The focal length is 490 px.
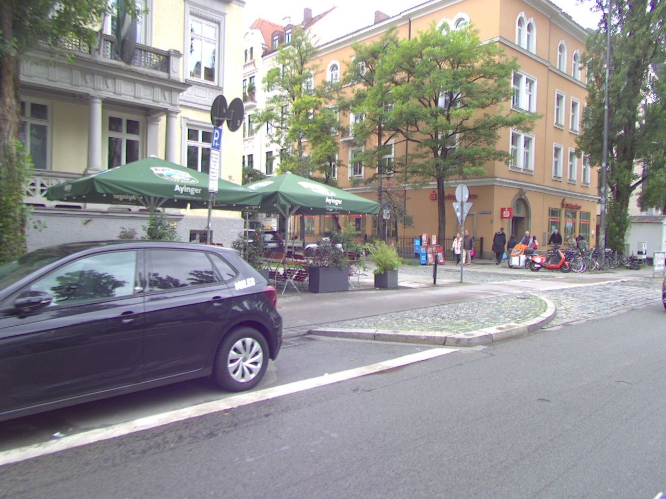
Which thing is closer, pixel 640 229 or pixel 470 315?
pixel 470 315

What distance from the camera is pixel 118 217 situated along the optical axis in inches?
524

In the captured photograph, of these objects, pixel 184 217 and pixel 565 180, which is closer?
pixel 184 217

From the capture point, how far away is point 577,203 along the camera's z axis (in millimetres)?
38921

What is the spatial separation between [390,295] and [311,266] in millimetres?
1984

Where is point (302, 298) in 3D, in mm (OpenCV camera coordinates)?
(-644, 973, 10088)

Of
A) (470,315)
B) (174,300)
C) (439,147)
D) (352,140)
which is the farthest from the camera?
(352,140)

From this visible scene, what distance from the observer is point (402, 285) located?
539 inches

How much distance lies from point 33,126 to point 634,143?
28.6 metres

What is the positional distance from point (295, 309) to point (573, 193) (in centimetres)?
3568

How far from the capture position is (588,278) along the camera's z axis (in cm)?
1821

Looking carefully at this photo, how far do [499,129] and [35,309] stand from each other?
2883 centimetres

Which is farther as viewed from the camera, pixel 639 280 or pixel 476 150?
pixel 476 150

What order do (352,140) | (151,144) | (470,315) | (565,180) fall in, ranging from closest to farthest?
(470,315)
(151,144)
(352,140)
(565,180)

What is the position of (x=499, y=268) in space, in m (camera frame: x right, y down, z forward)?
(7.61, 0.85, 23.03)

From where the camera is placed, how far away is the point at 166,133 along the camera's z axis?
47.2ft

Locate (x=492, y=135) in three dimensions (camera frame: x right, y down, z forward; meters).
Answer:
(8.47, -5.88, 26.51)

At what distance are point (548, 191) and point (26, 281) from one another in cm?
3692

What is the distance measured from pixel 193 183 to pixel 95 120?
18.4 feet

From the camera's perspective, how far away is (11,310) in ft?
10.9

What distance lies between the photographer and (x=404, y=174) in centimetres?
2915

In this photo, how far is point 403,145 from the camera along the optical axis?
35.8 metres

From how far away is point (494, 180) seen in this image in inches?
1214
